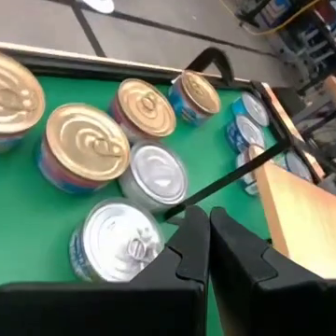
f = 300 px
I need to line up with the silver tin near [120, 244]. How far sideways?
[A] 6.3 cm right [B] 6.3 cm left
[B]
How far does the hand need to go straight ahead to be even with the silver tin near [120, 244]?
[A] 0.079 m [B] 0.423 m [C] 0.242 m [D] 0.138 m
[D]
